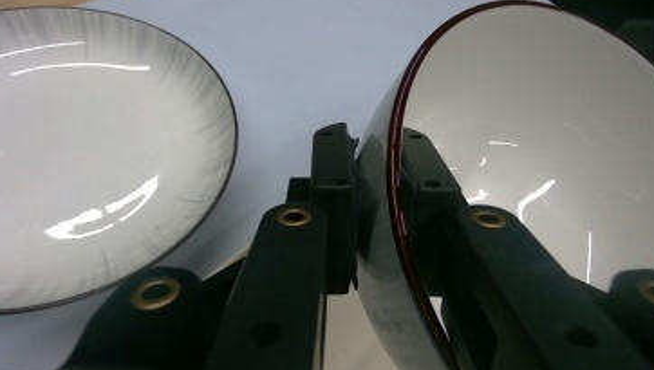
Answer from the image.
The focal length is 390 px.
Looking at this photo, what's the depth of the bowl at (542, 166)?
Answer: 13.7 centimeters.
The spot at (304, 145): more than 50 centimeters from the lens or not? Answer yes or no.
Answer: No.
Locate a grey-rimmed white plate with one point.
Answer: (73, 148)
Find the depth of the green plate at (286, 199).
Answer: There isn't a green plate in this view.
